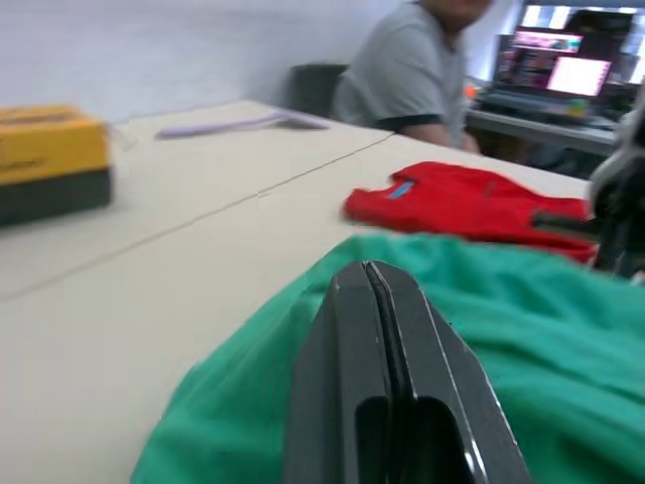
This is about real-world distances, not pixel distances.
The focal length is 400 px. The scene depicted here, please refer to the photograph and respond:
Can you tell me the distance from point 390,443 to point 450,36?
3.606ft

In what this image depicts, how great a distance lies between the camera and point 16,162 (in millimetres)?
331

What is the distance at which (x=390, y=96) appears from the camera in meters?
0.94

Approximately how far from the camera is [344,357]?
0.06 metres

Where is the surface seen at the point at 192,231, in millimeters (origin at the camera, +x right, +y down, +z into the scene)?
(-120, -8, 375)

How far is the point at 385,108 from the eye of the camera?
3.117 ft

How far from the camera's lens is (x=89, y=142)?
363mm

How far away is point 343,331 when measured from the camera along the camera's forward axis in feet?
0.22

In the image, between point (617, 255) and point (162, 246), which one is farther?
point (162, 246)

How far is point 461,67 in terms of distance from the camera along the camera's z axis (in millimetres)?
1010

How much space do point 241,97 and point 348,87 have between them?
280 mm

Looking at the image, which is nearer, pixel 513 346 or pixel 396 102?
pixel 513 346

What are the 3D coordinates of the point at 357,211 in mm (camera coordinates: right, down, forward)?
(39, -31, 424)

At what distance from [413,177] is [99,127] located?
360 mm

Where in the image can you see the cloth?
(483, 333)

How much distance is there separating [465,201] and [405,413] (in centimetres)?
44.3

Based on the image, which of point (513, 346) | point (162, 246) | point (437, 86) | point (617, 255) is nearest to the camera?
point (513, 346)

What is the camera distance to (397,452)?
62 millimetres
